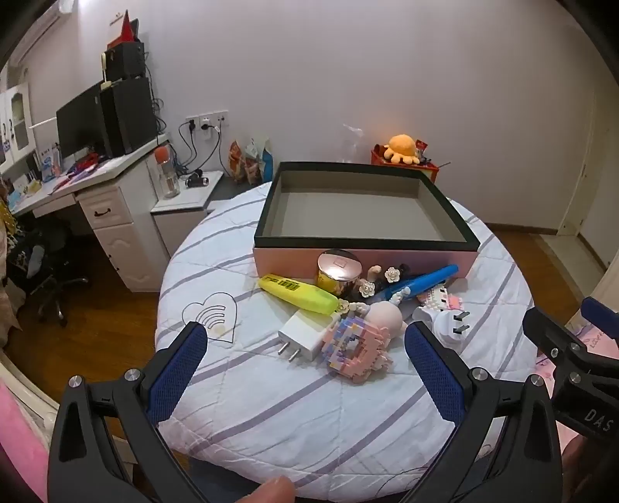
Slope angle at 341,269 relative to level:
7 degrees
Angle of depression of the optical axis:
41 degrees
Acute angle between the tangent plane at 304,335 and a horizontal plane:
2 degrees
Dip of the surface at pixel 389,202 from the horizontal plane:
2 degrees
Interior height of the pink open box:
5 cm
